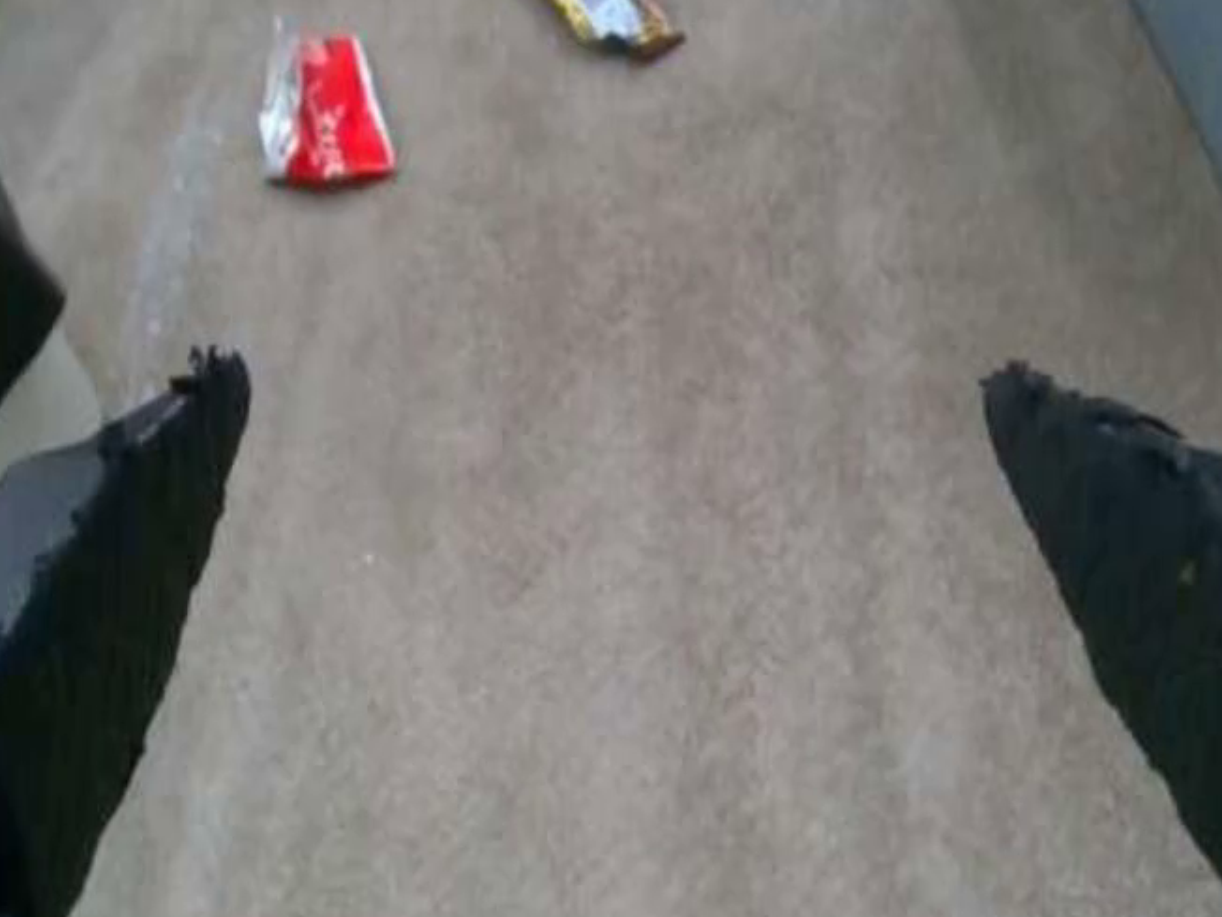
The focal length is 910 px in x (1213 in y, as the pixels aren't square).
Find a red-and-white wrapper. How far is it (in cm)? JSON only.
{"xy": [325, 134], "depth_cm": 71.9}
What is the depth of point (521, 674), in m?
0.472
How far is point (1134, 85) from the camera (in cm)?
60.8
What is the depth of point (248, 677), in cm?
50.1
